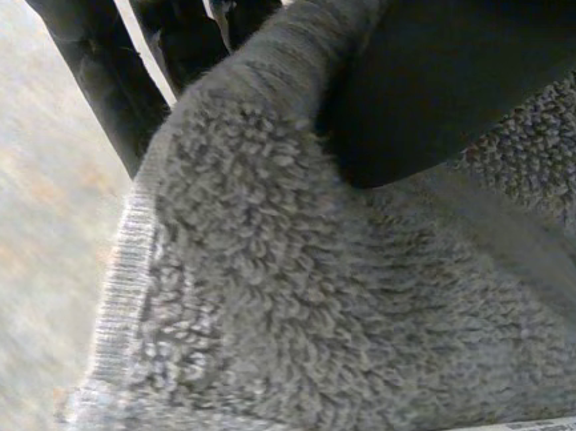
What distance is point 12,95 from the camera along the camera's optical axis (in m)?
0.678

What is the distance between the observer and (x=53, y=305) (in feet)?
2.232

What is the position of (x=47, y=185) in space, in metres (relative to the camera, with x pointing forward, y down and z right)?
(0.683, -0.039, -0.310)

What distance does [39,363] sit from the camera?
676mm

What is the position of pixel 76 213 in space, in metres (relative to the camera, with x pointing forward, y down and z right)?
(0.687, -0.003, -0.273)

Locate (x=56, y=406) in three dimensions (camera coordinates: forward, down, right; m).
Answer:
(0.677, 0.241, -0.292)

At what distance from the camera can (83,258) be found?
0.686 metres

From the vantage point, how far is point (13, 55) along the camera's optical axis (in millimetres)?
678

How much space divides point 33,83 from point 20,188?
13.7cm

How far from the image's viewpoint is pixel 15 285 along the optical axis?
674mm

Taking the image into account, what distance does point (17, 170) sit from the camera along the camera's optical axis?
0.678 meters

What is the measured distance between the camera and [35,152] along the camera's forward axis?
681 millimetres

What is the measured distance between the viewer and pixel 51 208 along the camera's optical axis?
0.682m
